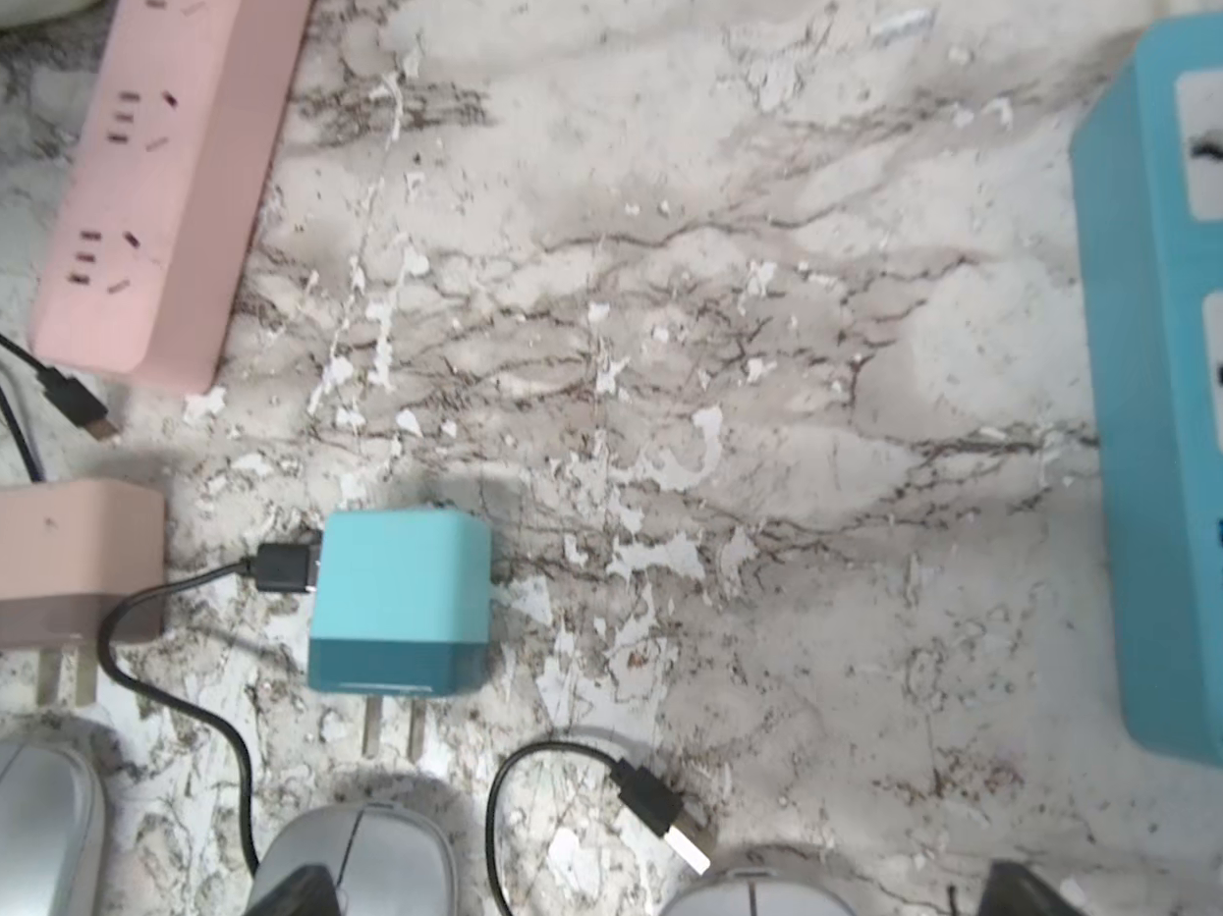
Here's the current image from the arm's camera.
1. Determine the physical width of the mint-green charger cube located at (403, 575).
Approximately 4.4 centimeters.
